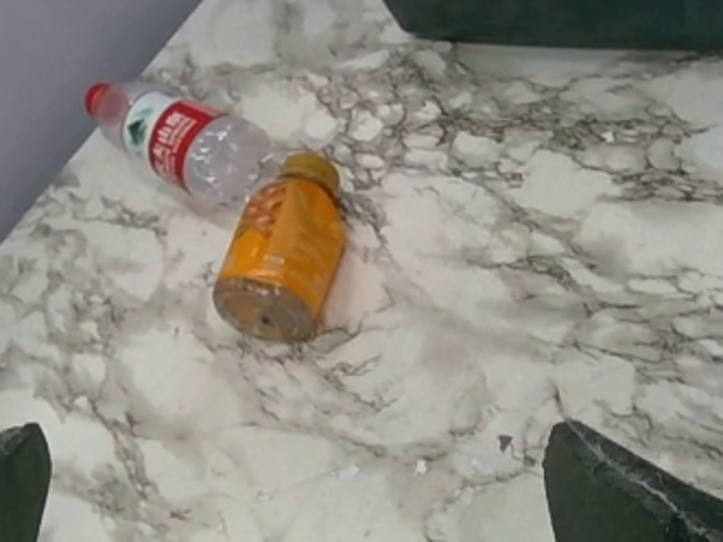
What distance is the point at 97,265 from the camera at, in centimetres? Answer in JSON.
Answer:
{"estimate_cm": 66.5}
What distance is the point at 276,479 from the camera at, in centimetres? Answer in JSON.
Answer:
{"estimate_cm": 47.8}
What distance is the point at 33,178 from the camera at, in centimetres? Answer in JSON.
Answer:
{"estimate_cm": 79.7}
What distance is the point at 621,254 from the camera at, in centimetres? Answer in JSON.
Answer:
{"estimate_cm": 46.1}
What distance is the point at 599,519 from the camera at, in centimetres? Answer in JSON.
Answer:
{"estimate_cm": 11.8}
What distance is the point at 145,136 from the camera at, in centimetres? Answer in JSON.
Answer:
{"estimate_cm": 62.6}
